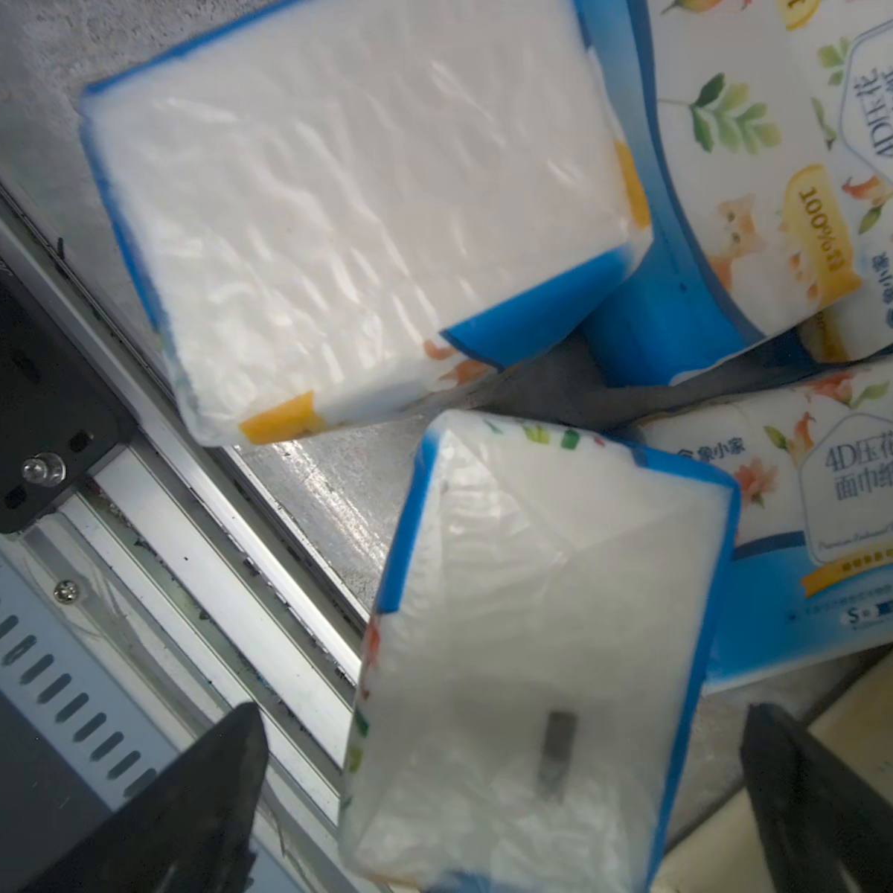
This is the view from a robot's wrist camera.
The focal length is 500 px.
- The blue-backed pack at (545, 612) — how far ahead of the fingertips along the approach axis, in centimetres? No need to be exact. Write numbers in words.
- one centimetre
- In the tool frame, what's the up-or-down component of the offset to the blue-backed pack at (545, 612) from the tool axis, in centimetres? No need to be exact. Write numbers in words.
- up: two centimetres
